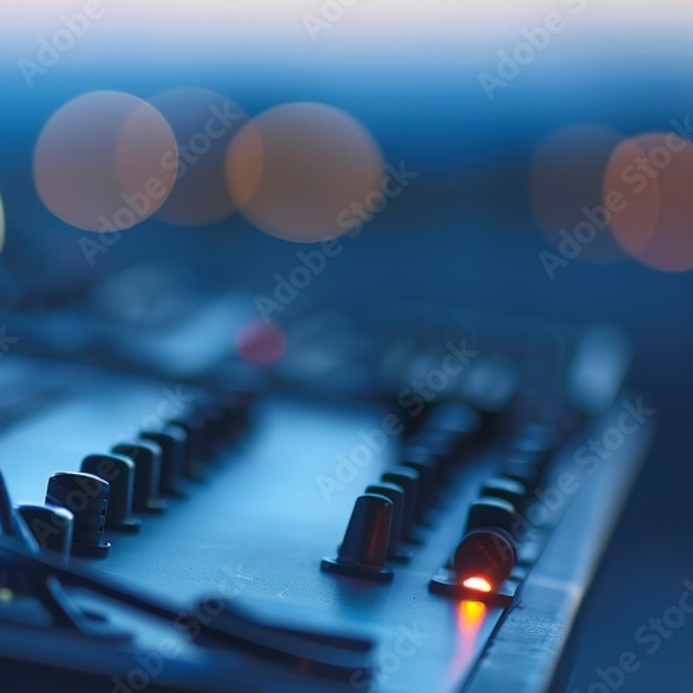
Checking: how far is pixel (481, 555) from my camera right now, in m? 0.452 m
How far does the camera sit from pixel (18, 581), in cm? 39.0 cm
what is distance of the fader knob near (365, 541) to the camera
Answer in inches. 18.0 in
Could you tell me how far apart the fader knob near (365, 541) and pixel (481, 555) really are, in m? 0.032 m
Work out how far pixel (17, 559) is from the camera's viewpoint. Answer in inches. 15.3 in
